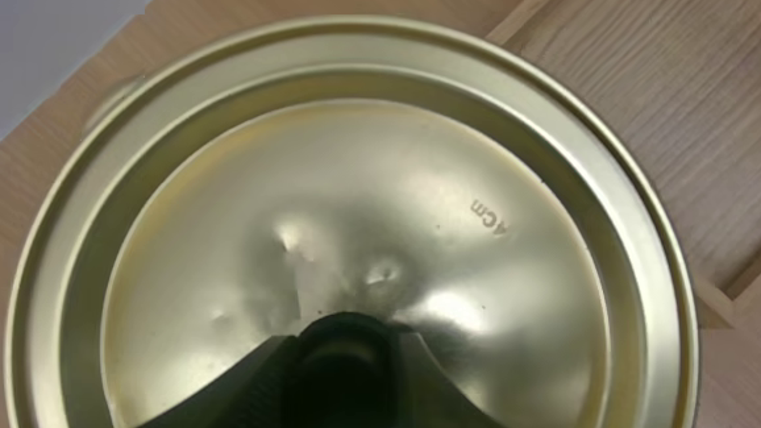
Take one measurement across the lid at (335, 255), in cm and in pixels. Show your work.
Actual size ≈ 17.0 cm
Opposite edges: (36, 224), (691, 292)
Size in the image = √((691 − 36)² + (292 − 224)²) = 659 px
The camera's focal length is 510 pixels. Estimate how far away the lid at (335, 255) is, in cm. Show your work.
Depth = focal length × actual size / size in the image = 510 × 17.0 / 659 = 13.2 cm
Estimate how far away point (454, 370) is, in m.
0.143
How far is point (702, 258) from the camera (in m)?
0.224
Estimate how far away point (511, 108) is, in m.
0.133
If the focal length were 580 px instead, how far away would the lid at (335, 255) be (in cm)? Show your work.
Depth = focal length × actual size / size in the image = 580 × 17.0 / 659 = 15.0 cm
